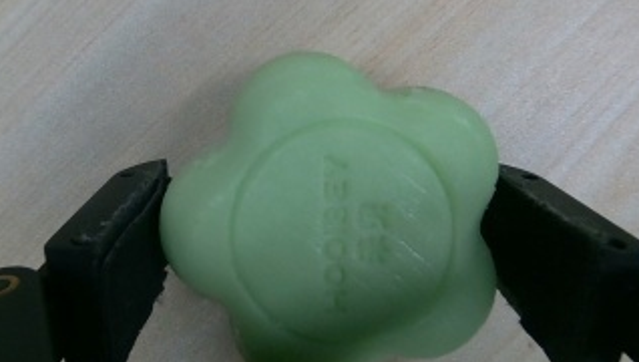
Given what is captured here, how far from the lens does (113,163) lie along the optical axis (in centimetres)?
10.6

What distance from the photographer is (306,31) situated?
10.7 cm

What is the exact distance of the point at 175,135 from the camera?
0.106 metres

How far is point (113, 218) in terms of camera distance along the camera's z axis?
0.221 feet

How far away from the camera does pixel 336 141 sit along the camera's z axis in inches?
2.63

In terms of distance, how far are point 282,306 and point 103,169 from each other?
6.4 cm

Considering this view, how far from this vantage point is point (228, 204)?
0.068 meters

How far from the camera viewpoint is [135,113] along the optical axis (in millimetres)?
105

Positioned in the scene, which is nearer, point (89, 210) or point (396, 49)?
point (89, 210)

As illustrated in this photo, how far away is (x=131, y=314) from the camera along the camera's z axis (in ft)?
0.236

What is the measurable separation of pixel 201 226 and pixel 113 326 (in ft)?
0.068

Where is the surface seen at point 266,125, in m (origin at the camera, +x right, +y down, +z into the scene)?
(-0.008, -0.009, 0.068)

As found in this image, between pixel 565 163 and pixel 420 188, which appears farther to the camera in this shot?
pixel 565 163

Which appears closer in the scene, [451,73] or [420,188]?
[420,188]

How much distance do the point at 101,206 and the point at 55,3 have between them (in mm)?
64

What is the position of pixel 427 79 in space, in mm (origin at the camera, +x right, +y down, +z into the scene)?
(27, -25, 110)

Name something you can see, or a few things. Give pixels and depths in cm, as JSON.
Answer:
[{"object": "pale green flower-shaped soap", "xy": [330, 244], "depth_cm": 7.0}]

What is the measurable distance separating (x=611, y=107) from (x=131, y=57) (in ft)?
0.399
